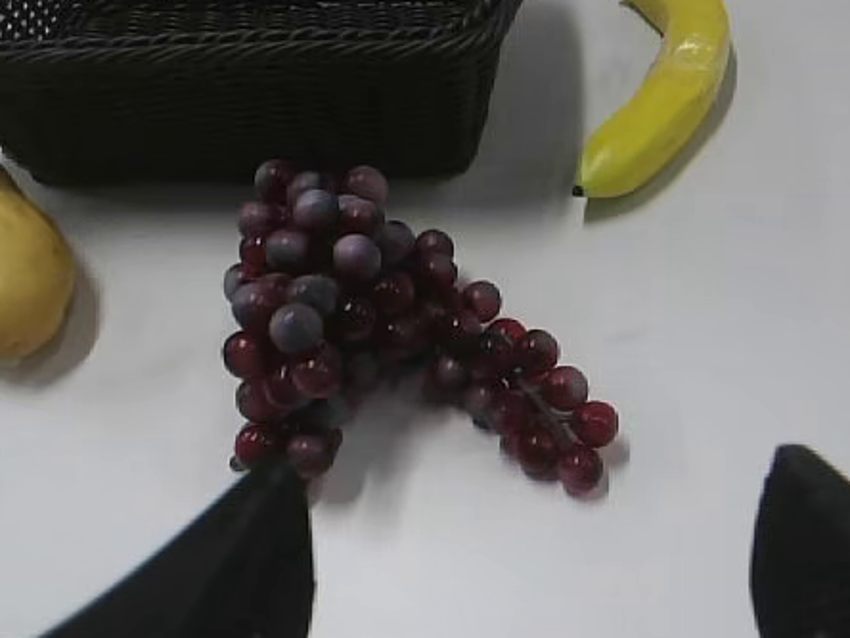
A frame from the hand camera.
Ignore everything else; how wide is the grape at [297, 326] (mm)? about 18 mm
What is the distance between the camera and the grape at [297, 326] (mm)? about 332 mm
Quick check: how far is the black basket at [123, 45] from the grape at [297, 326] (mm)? about 156 mm
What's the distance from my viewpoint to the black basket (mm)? about 390 mm
